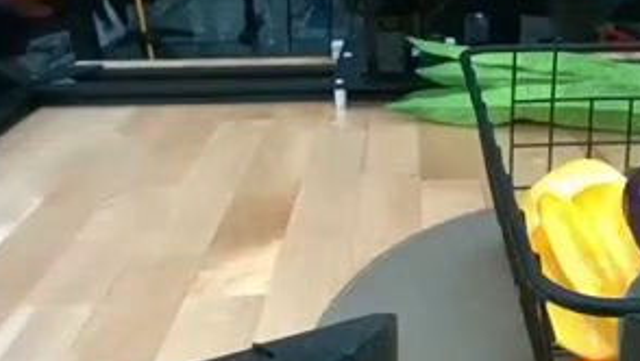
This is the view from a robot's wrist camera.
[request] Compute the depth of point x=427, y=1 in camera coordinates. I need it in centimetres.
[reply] around 71.4 cm
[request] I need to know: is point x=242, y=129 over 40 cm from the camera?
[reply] yep
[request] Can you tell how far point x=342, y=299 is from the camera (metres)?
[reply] around 0.413 m
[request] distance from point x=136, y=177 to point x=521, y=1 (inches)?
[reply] around 27.7 in
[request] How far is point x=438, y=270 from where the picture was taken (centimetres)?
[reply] around 43.3 cm
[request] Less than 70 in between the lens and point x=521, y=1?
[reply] yep
